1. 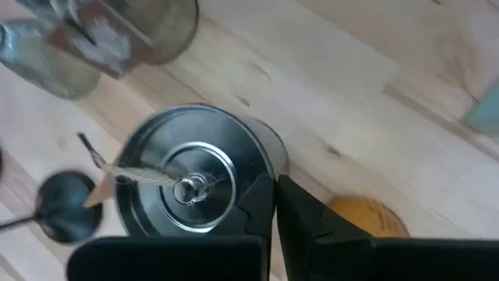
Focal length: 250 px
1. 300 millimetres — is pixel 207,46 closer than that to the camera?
Yes.
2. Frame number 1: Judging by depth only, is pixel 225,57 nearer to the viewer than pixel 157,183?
No.
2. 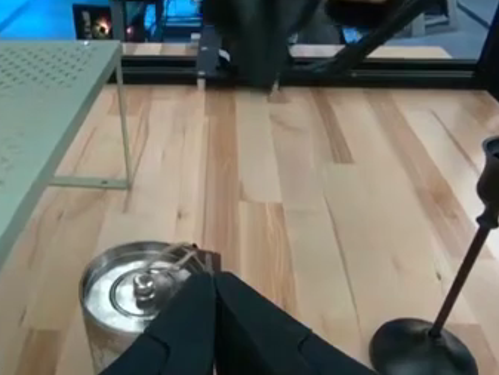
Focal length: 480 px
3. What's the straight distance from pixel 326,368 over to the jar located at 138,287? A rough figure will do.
approx 219 millimetres
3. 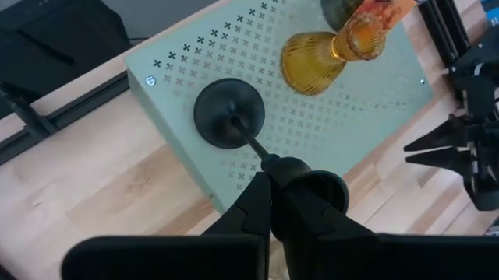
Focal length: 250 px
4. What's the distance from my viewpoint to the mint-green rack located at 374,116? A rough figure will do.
Close to 319 millimetres.
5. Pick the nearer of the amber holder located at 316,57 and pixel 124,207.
It's the amber holder located at 316,57.
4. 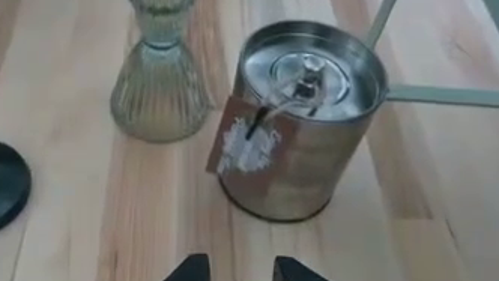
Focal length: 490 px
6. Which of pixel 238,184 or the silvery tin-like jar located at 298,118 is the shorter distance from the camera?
The silvery tin-like jar located at 298,118 is closer to the camera.
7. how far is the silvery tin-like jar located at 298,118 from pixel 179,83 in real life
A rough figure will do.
That's roughly 113 millimetres.
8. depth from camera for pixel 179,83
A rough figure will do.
I'd estimate 317 millimetres.
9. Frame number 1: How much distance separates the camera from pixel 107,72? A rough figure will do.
I'd say 163 millimetres.
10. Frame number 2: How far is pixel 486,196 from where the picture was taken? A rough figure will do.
Somewhere near 265 millimetres.
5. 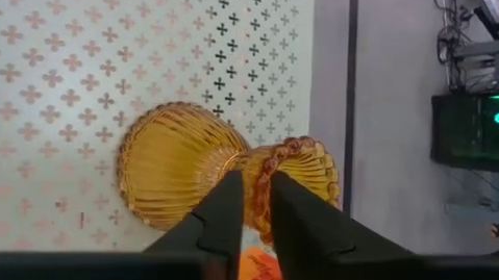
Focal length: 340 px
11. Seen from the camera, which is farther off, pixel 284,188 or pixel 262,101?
Pixel 262,101 is the farther one.
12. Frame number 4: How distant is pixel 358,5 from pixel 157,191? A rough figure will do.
They're about 271 millimetres apart.
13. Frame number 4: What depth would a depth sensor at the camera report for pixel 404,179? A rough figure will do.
I'd say 336 millimetres.
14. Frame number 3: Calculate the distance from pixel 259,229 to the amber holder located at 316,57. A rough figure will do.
224 millimetres or so.
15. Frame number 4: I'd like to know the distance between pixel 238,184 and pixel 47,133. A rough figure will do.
I get 137 millimetres.
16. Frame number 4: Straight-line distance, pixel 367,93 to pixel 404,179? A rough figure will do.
roughly 102 millimetres
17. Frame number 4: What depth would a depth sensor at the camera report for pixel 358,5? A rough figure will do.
Somewhere near 462 millimetres.
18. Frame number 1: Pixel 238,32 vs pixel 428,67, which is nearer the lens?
Pixel 428,67 is closest.
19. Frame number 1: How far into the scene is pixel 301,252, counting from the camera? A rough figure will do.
It's 67 millimetres away.
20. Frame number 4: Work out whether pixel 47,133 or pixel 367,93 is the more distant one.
It's pixel 47,133.
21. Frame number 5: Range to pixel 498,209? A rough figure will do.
Around 2630 millimetres.
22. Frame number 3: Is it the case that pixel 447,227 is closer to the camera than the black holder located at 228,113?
No.
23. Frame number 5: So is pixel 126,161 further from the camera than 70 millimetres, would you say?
Yes.
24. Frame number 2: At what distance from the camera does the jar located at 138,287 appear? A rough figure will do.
268 millimetres, roughly.
